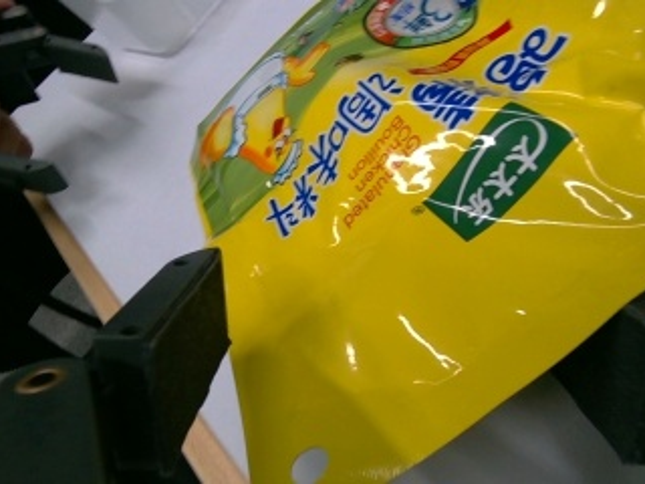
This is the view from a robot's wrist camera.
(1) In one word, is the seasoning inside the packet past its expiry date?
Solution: Unknown, as the photo does not show this.
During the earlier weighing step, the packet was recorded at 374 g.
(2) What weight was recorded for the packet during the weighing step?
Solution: The recorded weight of the packet was 374 g.
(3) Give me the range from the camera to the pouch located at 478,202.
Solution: Approx. 8.6 cm
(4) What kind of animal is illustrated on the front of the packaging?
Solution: A cartoon chicken
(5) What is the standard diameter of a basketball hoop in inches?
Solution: A standard basketball hoop has a diameter of 18 inches.
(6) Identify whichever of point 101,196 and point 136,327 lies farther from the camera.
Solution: Point 101,196
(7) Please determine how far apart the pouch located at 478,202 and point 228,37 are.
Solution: Approx. 26.9 cm
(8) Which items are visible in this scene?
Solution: A printed food packet, a clear plastic container, black gripper parts and a white surface with a wooden edge are visible.
